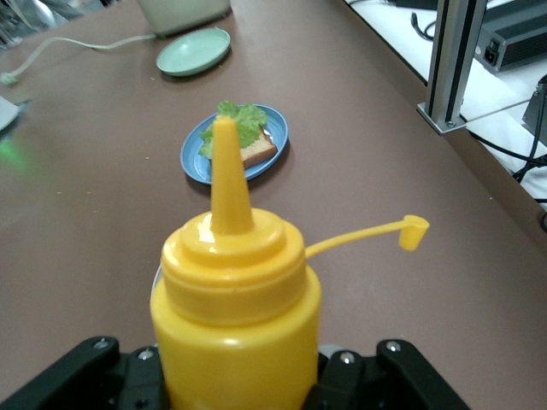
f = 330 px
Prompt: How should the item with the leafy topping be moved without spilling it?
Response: Lift it by its plate and keep it level so the lettuce and bread don't slide off.

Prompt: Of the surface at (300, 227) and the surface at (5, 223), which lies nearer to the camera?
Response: It looks like the surface at (300, 227) is nearer.

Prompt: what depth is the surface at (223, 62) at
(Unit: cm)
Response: Depth: 82.7cm.

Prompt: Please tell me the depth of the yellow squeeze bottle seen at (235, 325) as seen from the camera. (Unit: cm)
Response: About 8.0cm from the camera.

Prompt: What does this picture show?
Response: A yellow squeeze bottle is held in a black gripper above a brown table, with a plate of bread and lettuce behind it, a pale green dish farther back, and cables and a metal post at the upper right.

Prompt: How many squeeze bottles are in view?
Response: Just one

